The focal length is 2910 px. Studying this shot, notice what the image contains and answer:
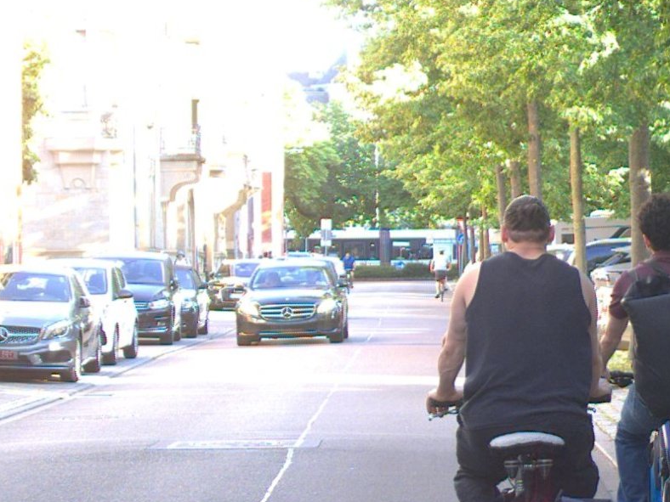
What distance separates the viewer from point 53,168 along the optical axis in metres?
66.0

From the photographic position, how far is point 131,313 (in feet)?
137

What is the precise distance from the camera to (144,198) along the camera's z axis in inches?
3084

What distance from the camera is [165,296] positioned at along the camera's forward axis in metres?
51.3

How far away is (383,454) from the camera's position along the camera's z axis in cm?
2145

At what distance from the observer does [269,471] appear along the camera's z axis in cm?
1994

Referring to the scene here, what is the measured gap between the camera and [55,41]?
65.9 m

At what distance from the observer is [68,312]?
36.6 meters
